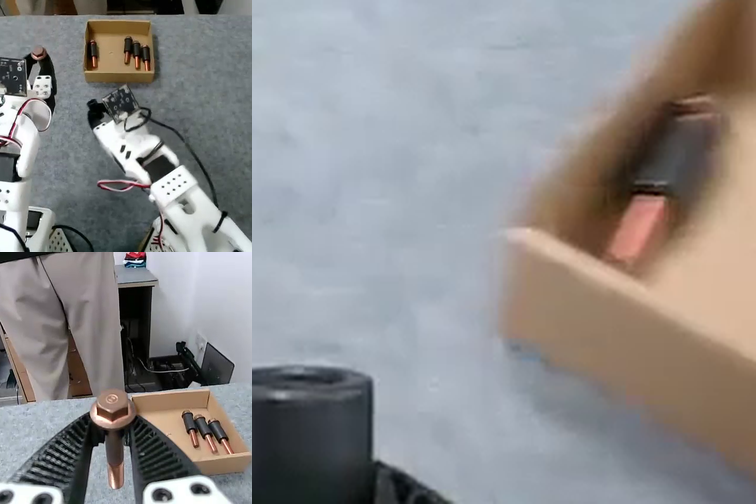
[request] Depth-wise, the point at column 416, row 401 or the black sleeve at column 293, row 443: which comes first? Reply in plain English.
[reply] It looks like the black sleeve at column 293, row 443 is nearer.
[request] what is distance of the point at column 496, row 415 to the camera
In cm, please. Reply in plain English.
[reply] About 28.1 centimetres from the camera.
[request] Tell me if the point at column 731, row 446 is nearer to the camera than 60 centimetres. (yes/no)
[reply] yes
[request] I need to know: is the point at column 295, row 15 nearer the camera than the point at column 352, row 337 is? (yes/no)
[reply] no
